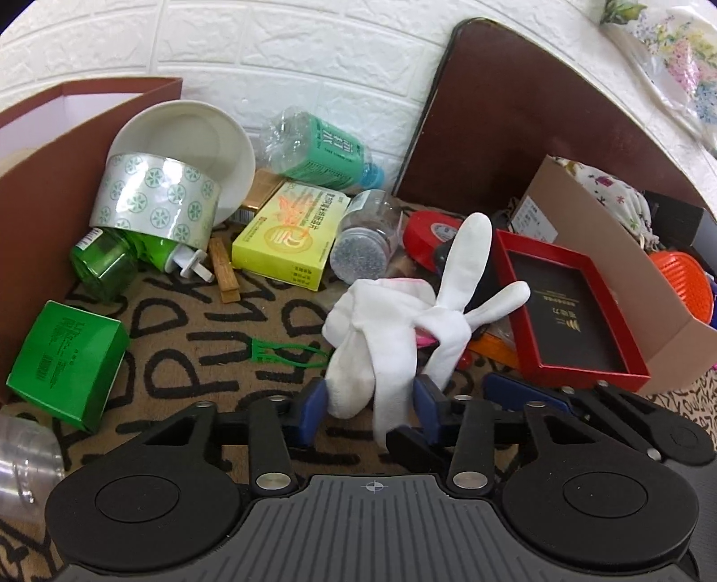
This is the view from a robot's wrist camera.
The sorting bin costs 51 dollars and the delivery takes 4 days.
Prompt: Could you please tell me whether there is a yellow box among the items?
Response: Yes, there is.

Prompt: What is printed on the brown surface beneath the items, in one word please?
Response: Letters

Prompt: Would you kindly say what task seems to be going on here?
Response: The gripper seems to be picking up a white rubber glove from a cluttered surface.

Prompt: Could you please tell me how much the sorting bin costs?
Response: 51 dollars

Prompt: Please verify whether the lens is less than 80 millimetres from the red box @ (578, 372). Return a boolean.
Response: false

